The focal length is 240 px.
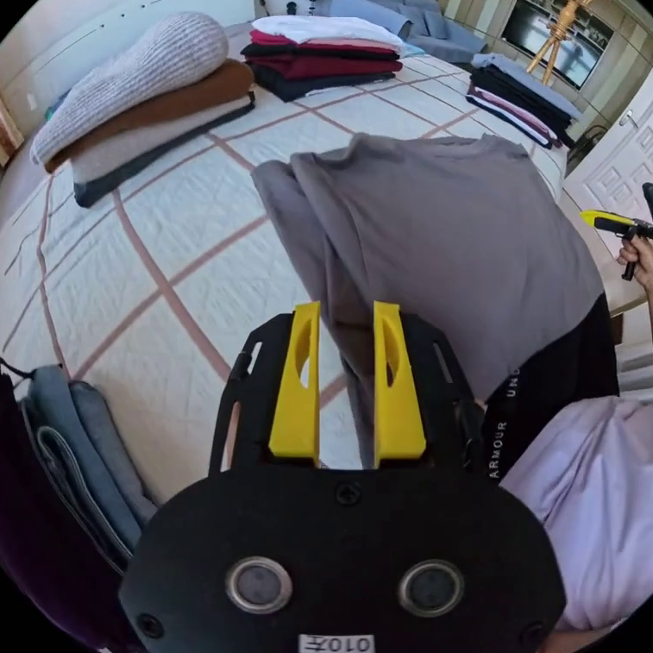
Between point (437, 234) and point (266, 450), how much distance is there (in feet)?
0.981

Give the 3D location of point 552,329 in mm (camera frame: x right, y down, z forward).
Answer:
(369, 12, 288)

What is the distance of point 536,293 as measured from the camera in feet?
0.913

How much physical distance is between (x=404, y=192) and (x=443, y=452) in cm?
31.9

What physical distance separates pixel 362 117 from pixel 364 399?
49.8 centimetres

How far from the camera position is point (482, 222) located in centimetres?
28.4

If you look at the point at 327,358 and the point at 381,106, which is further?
the point at 381,106

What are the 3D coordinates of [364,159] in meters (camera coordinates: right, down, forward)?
(0.052, -0.238, 0.290)

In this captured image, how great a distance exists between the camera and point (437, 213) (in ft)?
0.917

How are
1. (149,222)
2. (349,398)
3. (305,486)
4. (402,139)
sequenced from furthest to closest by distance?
(402,139) > (149,222) > (349,398) > (305,486)

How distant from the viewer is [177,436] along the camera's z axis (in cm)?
20.0

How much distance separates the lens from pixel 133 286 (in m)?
0.244

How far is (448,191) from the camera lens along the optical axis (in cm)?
29.5

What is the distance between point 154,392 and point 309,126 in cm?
46.9

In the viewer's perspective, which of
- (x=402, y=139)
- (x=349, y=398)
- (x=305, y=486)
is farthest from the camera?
(x=402, y=139)

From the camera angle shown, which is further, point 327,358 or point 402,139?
point 402,139

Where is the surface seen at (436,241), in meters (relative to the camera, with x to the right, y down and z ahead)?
(0.135, -0.104, 0.267)

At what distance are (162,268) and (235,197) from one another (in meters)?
0.132

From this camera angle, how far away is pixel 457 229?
27.6 centimetres

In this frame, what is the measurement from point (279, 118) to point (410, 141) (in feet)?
0.821

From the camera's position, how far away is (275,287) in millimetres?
249

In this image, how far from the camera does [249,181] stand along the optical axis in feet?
0.962

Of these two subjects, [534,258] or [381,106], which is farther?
[381,106]
